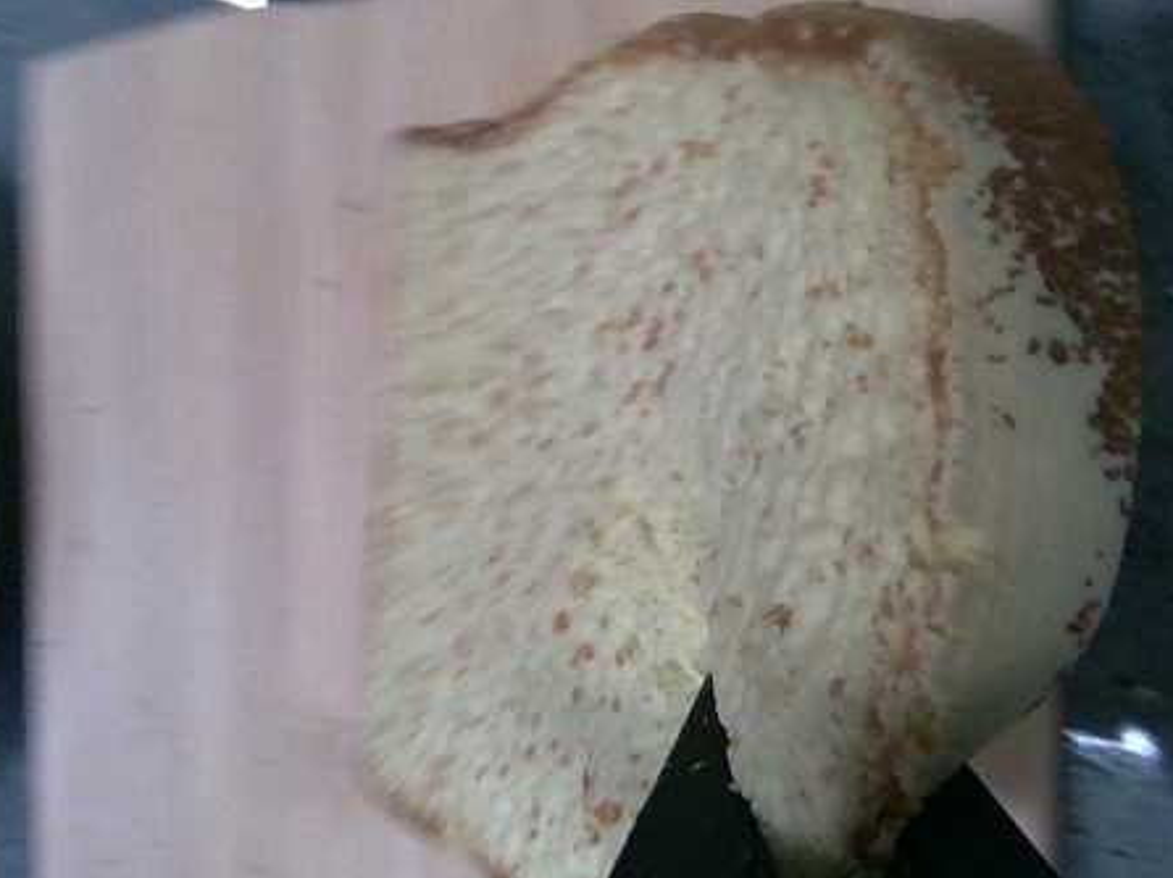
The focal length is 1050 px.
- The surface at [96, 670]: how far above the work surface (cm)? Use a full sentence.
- The surface at [96, 670] is 1.6 centimetres above the work surface.
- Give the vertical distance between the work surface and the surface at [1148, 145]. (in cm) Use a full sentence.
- Relative to the work surface, the height of the surface at [1148, 145] is 0.0 centimetres.
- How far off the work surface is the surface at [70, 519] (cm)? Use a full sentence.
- Measured up from the work surface, the surface at [70, 519] is at 1.5 centimetres.
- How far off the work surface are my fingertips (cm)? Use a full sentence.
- The fingertips are 7.6 centimetres off the work surface.
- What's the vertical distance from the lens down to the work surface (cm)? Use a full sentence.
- The camera is 16.7 centimetres above the work surface.
